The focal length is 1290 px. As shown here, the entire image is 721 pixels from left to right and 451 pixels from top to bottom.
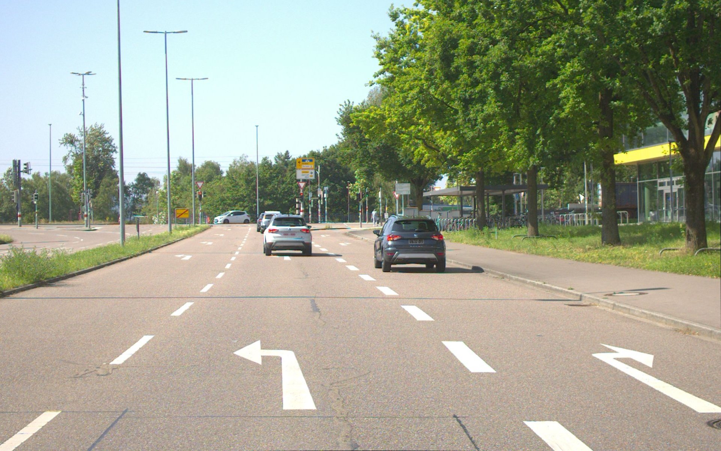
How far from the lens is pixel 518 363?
1300cm

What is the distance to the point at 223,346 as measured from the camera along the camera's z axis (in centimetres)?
1439

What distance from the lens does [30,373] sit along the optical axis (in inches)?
470

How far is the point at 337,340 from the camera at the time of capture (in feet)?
49.1

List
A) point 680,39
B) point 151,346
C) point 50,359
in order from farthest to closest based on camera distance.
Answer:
point 680,39
point 151,346
point 50,359

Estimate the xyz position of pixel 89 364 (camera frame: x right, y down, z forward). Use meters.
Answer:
(-2.65, 1.40, 12.67)

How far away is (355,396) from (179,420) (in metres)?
1.75

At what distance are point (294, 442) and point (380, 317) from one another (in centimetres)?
996

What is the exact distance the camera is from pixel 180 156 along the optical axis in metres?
77.1

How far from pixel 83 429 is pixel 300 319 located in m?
8.92

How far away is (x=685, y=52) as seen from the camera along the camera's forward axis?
109 feet

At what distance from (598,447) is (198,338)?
7690 mm

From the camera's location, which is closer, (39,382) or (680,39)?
(39,382)

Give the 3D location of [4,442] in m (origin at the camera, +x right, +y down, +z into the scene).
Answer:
(-2.30, 1.43, 8.38)

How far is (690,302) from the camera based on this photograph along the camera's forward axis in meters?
20.2

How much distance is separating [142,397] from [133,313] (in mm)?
8648

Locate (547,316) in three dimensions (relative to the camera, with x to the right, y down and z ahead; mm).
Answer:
(2820, 1412, 19188)

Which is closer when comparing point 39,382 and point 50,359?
point 39,382

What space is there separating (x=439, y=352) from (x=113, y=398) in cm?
461

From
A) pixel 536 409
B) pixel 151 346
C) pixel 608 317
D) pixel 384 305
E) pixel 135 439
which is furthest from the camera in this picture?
pixel 384 305

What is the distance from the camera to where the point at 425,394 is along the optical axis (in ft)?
35.1

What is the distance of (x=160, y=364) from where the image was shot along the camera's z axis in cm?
1259

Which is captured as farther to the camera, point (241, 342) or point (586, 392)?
point (241, 342)
